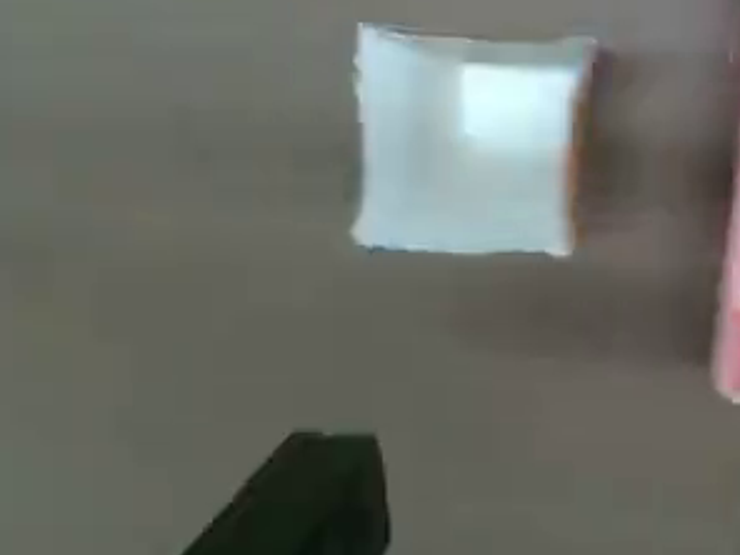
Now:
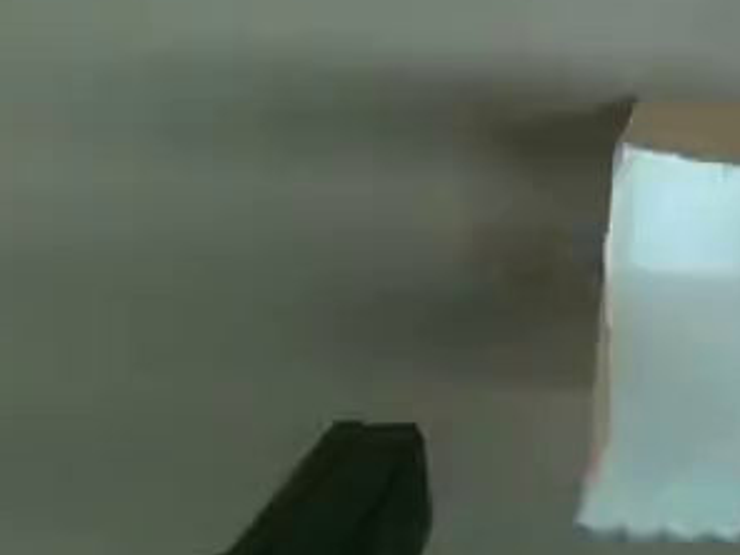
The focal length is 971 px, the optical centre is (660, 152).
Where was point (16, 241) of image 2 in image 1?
[75, 120]
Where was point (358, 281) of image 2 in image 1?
[284, 150]
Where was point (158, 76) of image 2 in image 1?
[161, 16]
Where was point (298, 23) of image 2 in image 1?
out of view
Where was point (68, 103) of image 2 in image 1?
[107, 33]
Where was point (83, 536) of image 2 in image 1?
[113, 317]
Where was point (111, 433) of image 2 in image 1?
[130, 248]
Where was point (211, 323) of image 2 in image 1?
[192, 177]
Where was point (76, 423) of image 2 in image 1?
[109, 241]
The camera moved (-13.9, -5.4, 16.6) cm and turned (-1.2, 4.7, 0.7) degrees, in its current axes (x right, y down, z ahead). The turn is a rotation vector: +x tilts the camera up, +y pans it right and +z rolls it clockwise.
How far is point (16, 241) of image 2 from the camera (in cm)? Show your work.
Same point in image 1: (75, 120)
Lens distortion: too large to triangulate
Depth ≈ 32.5 cm
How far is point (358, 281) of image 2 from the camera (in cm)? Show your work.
Same point in image 1: (284, 150)
Lens distortion: small
With the camera's turn undone = (284, 150) rotated by (1.2, -4.7, -0.7) degrees = (189, 134)
Parallax in x = 189 − 358 = -169 px
Pixels from centre = 189 − 660 = -471 px
Depth = (focal length × move right − pixels from centre × move ahead) ÷ parallax = (971 × (-13.9) − (-471) × 16.6) ÷ (-169) = (-13496.9 − (-7818.6)) ÷ (-169) = -5678.3 ÷ (-169) = 33.6 cm
